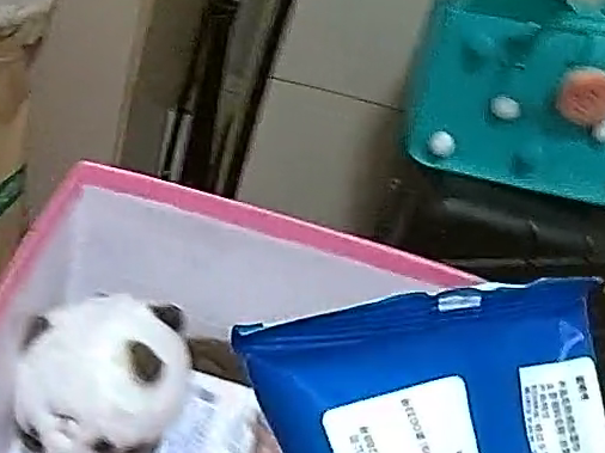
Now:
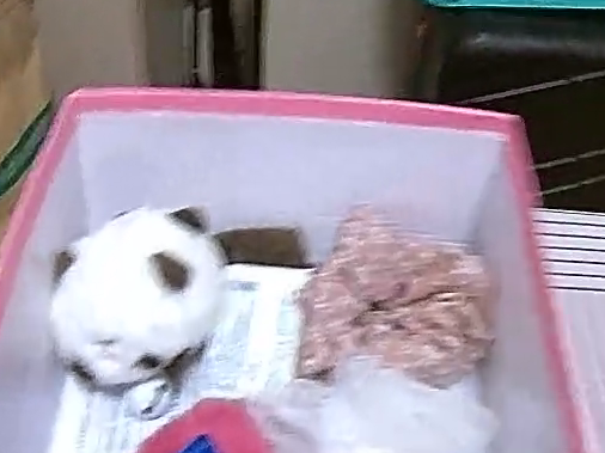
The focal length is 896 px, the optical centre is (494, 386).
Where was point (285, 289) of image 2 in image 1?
[241, 408]
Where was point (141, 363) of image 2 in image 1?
[94, 446]
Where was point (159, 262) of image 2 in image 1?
[134, 350]
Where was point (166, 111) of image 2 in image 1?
[165, 204]
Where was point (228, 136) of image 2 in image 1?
[219, 244]
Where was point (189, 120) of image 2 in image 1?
[185, 218]
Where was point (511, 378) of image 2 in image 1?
out of view
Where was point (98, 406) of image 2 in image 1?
out of view
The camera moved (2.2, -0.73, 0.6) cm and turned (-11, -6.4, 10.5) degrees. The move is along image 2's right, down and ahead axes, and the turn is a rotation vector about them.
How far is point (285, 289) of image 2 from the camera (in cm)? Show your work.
Same point in image 1: (241, 408)
Lens distortion: too large to triangulate
Estimated depth ≈ 40.0 cm
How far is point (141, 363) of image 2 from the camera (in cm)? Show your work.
Same point in image 1: (94, 446)
Lens distortion: too large to triangulate
Estimated depth ≈ 34.0 cm
